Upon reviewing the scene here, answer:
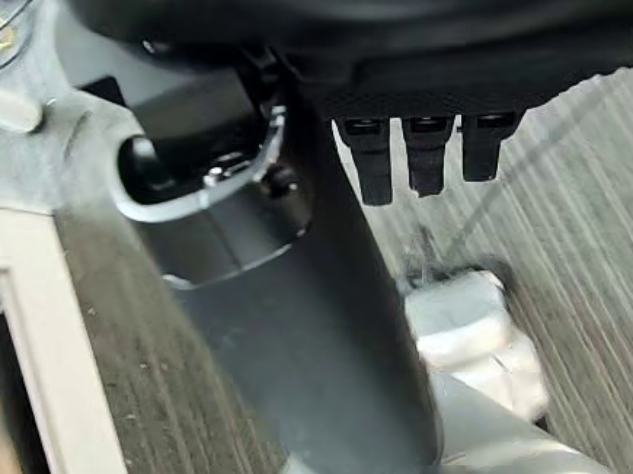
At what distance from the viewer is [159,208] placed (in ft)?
0.228

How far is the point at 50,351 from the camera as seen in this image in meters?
0.726

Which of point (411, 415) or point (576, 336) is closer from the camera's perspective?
point (411, 415)

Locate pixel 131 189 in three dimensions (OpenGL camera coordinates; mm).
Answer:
(-29, 8, -73)

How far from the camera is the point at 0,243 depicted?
744 millimetres

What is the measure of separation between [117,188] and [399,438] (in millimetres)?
78

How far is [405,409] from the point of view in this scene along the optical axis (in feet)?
0.322

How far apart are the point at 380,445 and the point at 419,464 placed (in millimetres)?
16

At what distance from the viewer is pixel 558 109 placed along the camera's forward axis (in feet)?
2.022

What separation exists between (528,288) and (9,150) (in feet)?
3.259

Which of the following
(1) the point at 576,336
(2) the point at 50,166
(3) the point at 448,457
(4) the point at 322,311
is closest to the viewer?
(4) the point at 322,311

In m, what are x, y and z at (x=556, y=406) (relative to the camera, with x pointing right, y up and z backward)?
(0.335, -0.237, -0.585)

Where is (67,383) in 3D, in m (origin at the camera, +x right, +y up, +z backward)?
(-0.373, -0.221, -0.728)

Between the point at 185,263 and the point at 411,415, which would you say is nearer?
the point at 185,263

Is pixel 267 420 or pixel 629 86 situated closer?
pixel 267 420

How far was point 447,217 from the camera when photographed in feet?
2.155

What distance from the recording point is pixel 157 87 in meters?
0.065

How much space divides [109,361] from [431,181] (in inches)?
31.78

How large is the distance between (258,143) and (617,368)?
26.79 inches

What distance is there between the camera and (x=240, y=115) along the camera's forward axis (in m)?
0.066

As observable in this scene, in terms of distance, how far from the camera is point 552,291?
59.9cm

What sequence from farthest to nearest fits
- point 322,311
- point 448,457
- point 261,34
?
point 448,457 > point 322,311 > point 261,34

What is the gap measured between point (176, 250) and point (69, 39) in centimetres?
3.4
